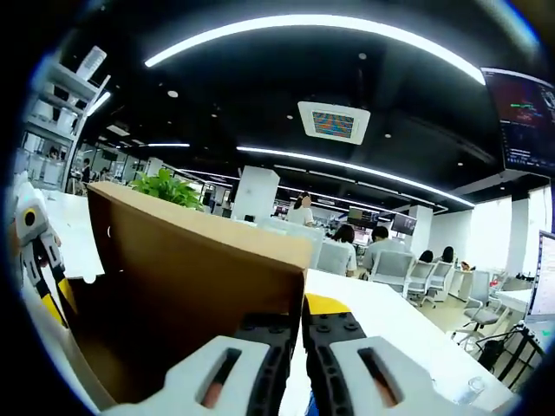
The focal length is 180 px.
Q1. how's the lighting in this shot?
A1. the room is brightly lit by long white ceiling lights, though the ceiling itself is dark.

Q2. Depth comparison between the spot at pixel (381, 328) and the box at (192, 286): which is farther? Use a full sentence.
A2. Given the spot at pixel (381, 328) and the box at (192, 286), the farther one from the lens is the spot at pixel (381, 328).

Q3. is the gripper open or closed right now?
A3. it looks almost closed, with just a narrow gap between the fingers.

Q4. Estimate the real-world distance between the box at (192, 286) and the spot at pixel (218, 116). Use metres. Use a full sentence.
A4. As the crow flies, the box at (192, 286) to the spot at pixel (218, 116) is 3.72m.

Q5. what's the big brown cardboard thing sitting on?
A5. a white table

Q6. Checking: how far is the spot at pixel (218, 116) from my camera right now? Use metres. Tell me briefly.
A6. The depth of the spot at pixel (218, 116) is 2.99m.

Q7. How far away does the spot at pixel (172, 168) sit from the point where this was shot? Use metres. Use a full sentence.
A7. The camera is separated from the spot at pixel (172, 168) by 4.72m.

